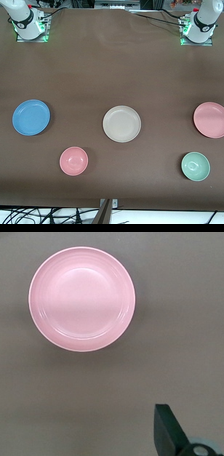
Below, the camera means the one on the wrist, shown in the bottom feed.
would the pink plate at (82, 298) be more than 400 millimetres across nope
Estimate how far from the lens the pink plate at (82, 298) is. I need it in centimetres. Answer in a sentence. The pink plate at (82, 298) sits 54.3 centimetres from the camera.
